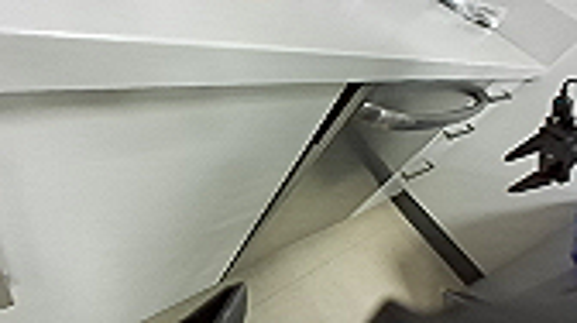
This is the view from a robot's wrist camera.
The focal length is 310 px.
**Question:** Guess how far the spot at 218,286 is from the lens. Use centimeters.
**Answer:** Approx. 101cm.

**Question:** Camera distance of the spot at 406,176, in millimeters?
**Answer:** Approx. 1250mm.

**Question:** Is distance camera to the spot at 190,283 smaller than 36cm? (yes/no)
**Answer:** No.

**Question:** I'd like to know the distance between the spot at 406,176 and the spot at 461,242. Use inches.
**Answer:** Approx. 20in.

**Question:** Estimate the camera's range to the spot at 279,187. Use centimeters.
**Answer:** Approx. 62cm.

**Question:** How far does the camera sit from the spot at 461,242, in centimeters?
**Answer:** Approx. 146cm.

